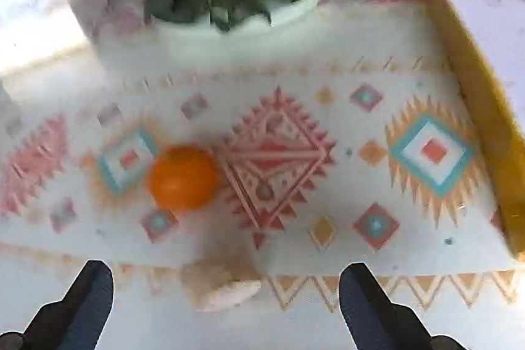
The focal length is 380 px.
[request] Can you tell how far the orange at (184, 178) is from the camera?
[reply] 0.185m.
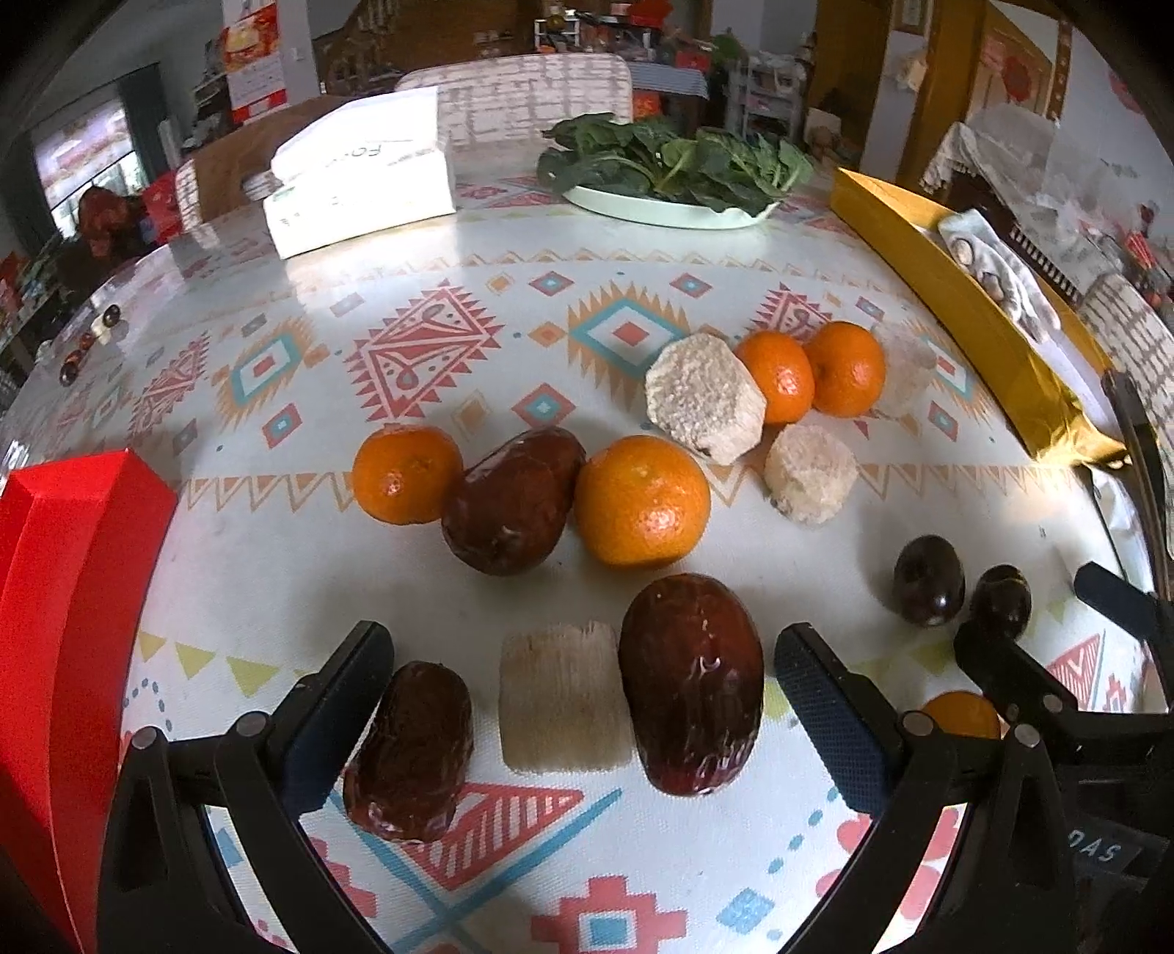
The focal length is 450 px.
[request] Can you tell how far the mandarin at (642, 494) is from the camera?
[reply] 0.104m.
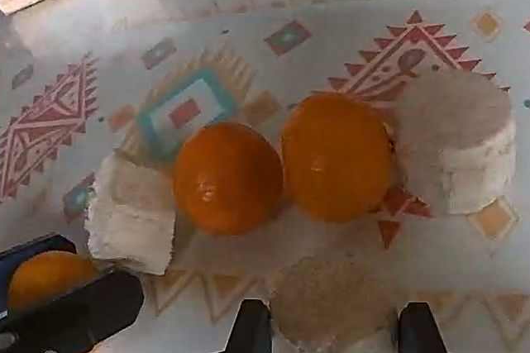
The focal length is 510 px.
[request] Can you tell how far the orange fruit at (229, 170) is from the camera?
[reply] 0.139m.
